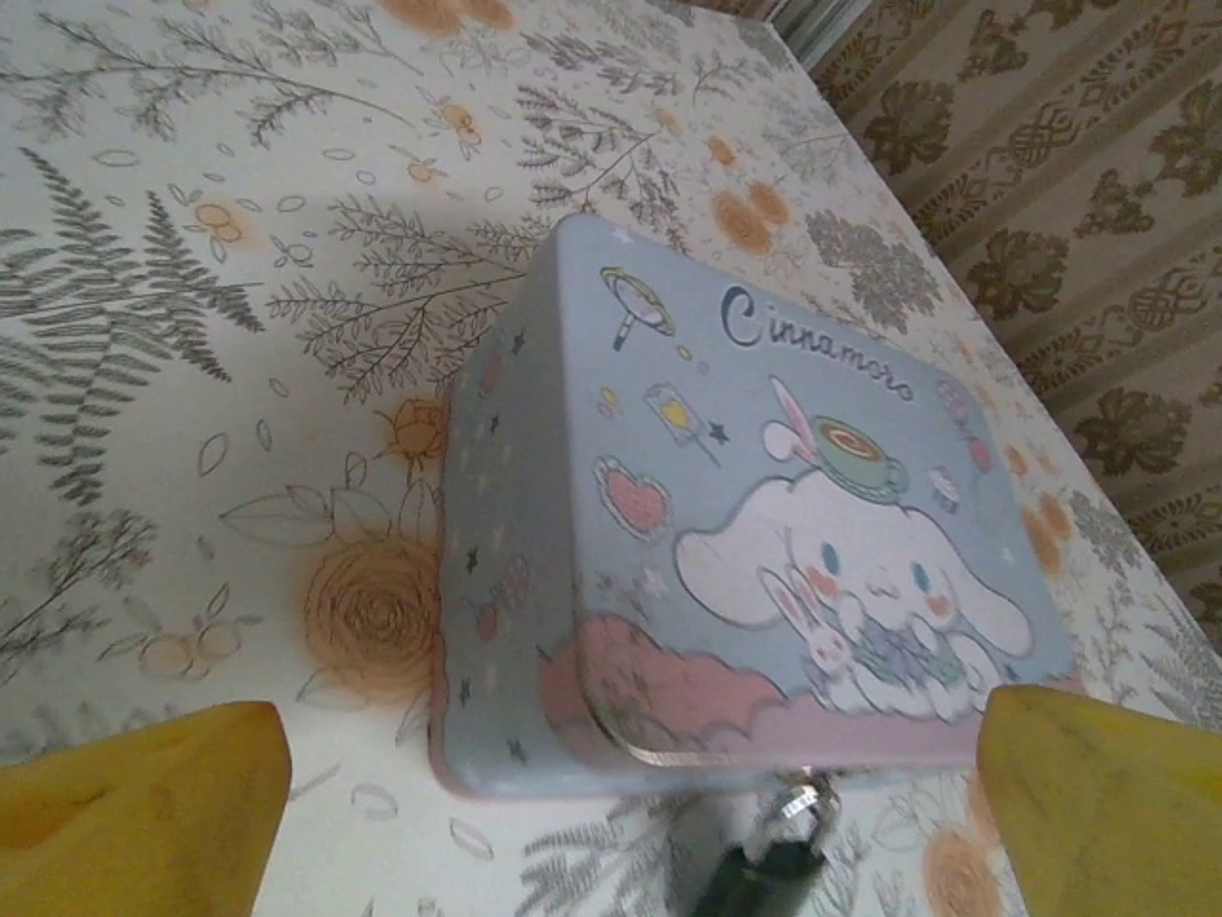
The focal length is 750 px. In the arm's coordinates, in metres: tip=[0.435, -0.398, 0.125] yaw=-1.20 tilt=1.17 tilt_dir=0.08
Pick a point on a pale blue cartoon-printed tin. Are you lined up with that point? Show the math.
Pale blue cartoon-printed tin: pixel (736, 558)
Going straight down, the gripper lands at: (374, 844)
Error right in the picture ≈ 0.045 m
Error up in the picture ≈ 0.049 m
Picture right, in the arm's axes = (cos(yaw), sin(yaw)) = (cos(-1.20), sin(-1.20)) = (0.362, -0.932)
Picture up, in the arm's axes = (-sin(yaw), cos(yaw)) = (0.932, 0.362)
Move = error right × picture right + error up × picture up = 0.045 × (0.362, -0.932) + 0.049 × (0.932, 0.362) = (0.062, -0.024) m
Goal = tip + move = (0.435, -0.398) + (0.062, -0.024) = (0.497, -0.422) m
Length of the move = √(0.062² + (-0.024)²) = 0.066 m
Lined up (within 0.02 m)? 0.066 ≥ 0.02, so no
